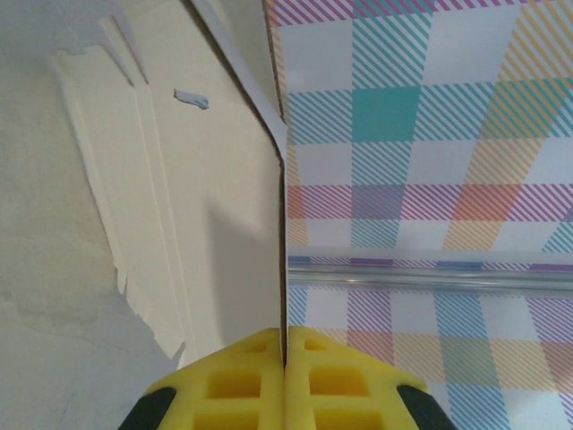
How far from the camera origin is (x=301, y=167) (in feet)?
1.905

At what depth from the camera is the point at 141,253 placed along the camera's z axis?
0.382 meters

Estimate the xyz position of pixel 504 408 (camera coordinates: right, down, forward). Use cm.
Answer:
(37.9, 32.5, 59.0)

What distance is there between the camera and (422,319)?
71.0 cm

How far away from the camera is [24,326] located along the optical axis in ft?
0.902

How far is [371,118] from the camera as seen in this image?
49.7 centimetres

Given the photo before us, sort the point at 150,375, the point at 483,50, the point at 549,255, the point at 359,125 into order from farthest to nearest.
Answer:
the point at 549,255, the point at 359,125, the point at 150,375, the point at 483,50

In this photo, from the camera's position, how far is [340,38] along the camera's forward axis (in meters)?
0.419

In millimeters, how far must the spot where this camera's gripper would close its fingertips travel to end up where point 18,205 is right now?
273

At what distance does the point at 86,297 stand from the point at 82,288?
0.037ft

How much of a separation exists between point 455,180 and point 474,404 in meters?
0.388

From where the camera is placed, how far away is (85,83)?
31.8 centimetres

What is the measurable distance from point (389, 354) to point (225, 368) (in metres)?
0.685

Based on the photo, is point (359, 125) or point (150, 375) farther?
point (359, 125)

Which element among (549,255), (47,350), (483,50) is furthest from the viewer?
(549,255)

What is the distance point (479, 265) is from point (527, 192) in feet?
0.724

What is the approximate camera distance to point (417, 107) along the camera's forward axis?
1.558 ft

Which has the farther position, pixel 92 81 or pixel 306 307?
pixel 306 307

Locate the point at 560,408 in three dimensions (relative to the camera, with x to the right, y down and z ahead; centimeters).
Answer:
(46.3, 32.0, 58.0)

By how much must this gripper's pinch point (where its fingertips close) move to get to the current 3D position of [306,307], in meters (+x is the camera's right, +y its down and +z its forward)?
(0.054, 0.163, 0.669)

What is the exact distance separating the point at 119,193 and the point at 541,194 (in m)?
0.619

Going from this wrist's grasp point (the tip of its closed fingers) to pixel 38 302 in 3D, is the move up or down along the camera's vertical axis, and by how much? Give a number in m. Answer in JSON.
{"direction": "down", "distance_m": 0.036}

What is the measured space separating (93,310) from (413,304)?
2.001 ft

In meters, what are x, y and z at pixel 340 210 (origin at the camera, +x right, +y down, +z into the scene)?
(0.109, -0.011, 0.650)

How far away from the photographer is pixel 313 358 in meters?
0.074

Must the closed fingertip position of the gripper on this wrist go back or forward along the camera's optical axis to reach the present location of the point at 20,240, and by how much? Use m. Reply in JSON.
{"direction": "forward", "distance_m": 0.177}

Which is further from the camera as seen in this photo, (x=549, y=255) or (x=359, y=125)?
(x=549, y=255)
